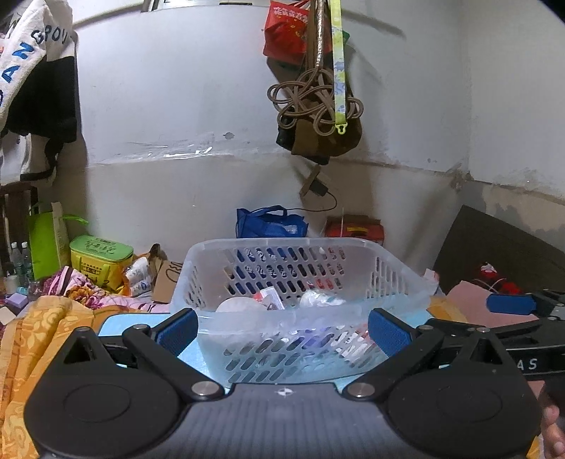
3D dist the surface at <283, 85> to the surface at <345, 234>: 0.645 metres
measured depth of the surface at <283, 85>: 0.705 metres
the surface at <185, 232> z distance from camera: 1.024 metres
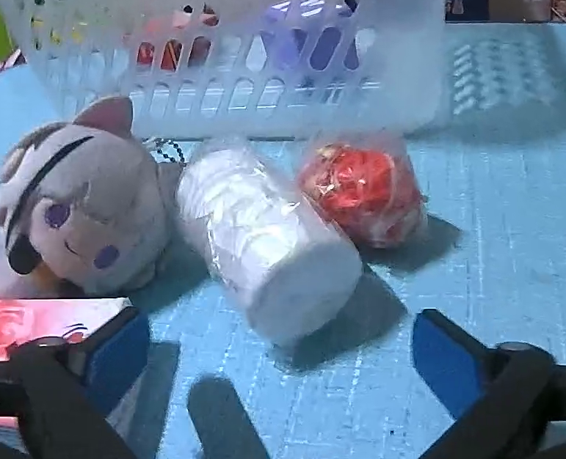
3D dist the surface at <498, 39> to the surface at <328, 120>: 0.169 metres
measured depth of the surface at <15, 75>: 0.473 metres
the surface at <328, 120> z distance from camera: 0.271 metres
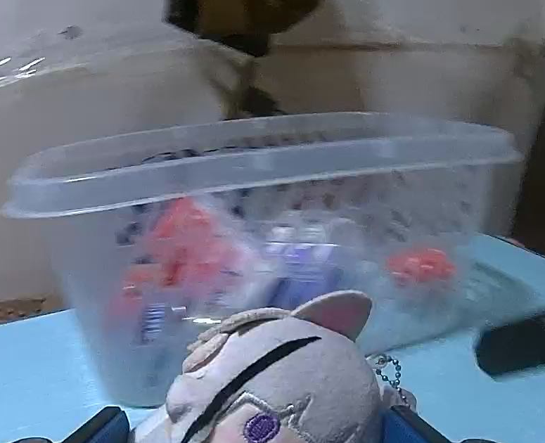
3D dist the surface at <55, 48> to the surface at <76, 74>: 0.069 metres
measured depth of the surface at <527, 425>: 0.226 metres
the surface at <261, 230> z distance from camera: 0.245 metres
